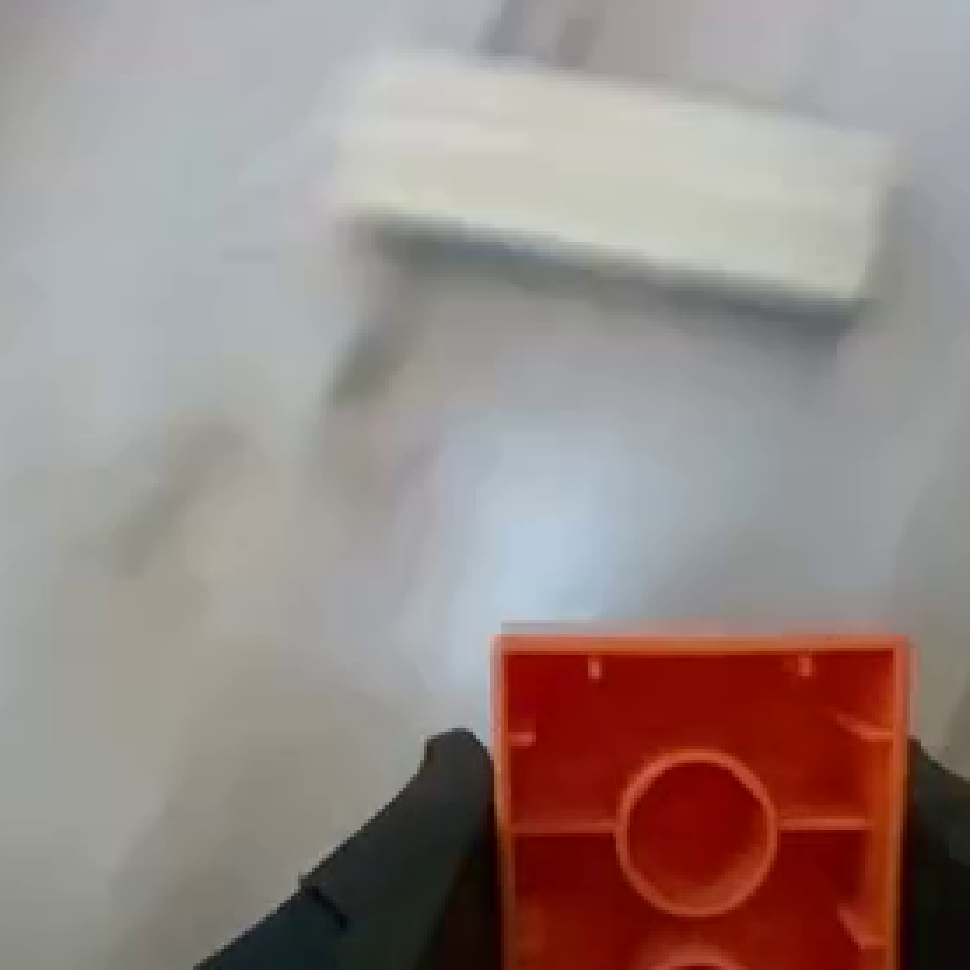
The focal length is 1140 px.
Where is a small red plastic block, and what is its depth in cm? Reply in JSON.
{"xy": [702, 782], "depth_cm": 8.6}
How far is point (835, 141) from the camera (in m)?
0.154
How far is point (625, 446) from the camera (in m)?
0.169
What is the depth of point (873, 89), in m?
0.168
